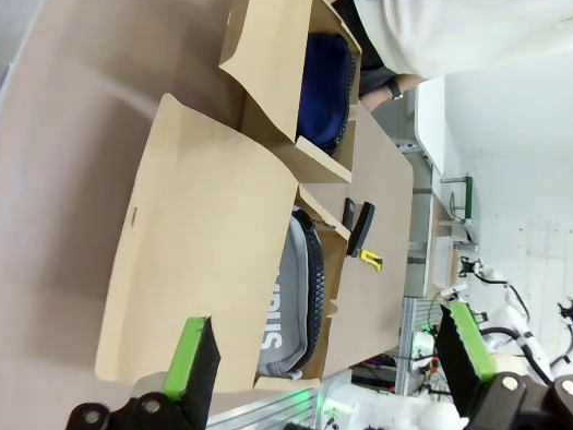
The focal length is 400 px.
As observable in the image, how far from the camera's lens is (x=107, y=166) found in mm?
339

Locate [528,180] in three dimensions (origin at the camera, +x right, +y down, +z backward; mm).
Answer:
(2206, -322, -3140)

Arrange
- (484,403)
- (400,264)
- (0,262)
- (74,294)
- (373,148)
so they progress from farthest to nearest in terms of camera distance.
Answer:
1. (400,264)
2. (373,148)
3. (74,294)
4. (0,262)
5. (484,403)

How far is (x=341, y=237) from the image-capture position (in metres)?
0.594

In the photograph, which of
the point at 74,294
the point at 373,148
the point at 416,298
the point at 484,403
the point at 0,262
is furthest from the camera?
the point at 416,298

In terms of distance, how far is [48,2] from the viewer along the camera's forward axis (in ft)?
0.863

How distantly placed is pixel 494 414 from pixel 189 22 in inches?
17.99

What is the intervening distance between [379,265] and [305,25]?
2.134 feet

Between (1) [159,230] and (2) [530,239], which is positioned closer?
(1) [159,230]

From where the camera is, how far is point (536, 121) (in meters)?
2.746

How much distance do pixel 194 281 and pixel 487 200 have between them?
11.771ft

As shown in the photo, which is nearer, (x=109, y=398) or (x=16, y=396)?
(x=16, y=396)

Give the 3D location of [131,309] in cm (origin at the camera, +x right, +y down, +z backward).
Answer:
(-11.5, 6.9, -27.2)

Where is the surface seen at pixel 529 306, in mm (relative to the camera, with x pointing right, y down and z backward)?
(2061, 776, -2862)

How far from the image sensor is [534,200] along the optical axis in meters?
3.068

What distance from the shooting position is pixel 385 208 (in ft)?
3.317

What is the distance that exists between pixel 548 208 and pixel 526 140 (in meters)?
0.645

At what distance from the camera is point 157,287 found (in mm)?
293

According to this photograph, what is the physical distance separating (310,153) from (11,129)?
1.096 feet

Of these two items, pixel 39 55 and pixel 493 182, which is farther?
pixel 493 182

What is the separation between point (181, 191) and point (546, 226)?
11.595 ft

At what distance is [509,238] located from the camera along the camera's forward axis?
3128mm

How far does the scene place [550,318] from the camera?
272.5cm
